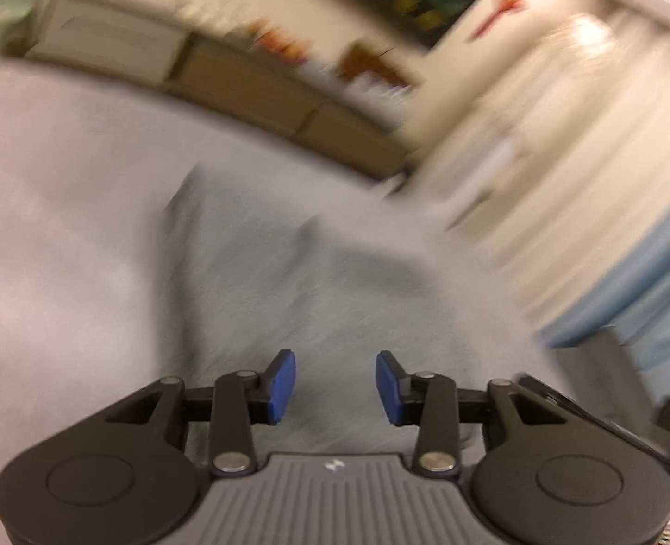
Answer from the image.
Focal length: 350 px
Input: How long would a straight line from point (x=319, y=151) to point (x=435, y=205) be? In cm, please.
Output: 89.0cm.
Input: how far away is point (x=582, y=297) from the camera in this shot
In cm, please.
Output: 149.0cm.
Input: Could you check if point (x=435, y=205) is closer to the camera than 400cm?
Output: Yes.
